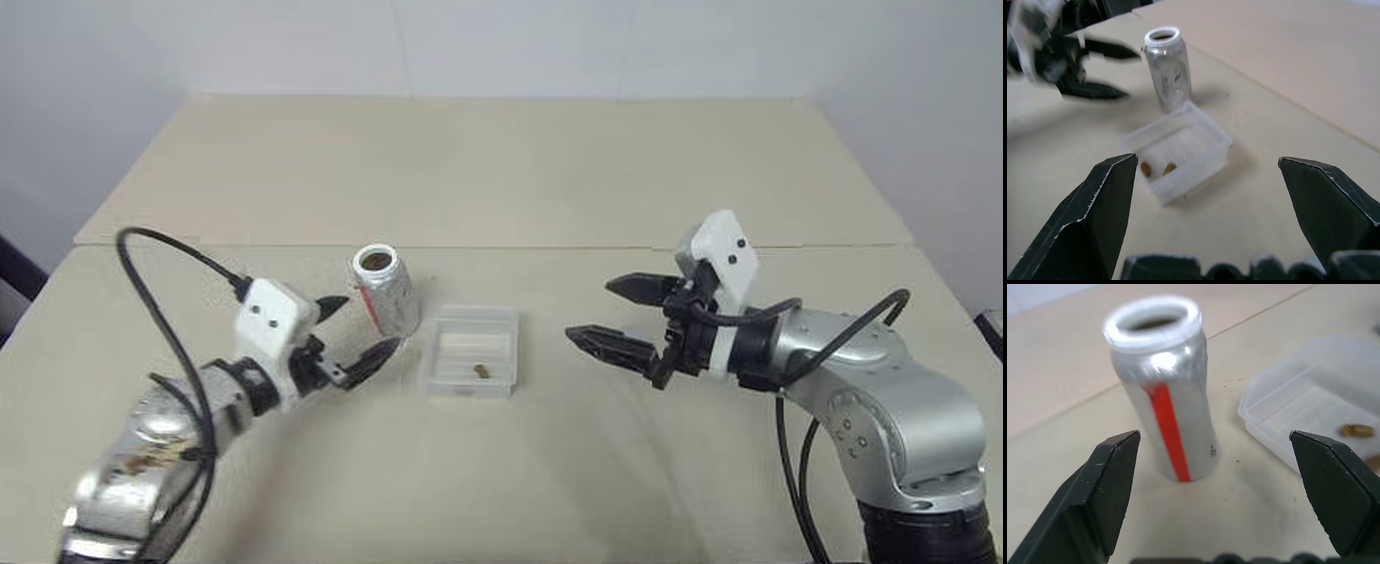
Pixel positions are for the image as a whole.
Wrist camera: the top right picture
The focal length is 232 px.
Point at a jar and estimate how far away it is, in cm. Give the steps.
Pixel: (1168, 68)
Edges: (1158, 27), (1181, 106)
Apparent size = √((1181 − 1158)² + (106 − 27)²) = 82 px
Actual size ≈ 11.0 cm
Distance from the camera = focal length × actual size ÷ apparent size = 232 × 11.0 ÷ 82 = 31.1 cm
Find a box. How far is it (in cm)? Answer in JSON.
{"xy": [1176, 149], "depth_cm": 28.8}
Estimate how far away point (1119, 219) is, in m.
0.078
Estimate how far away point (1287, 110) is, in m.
0.309
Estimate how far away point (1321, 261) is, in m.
0.076
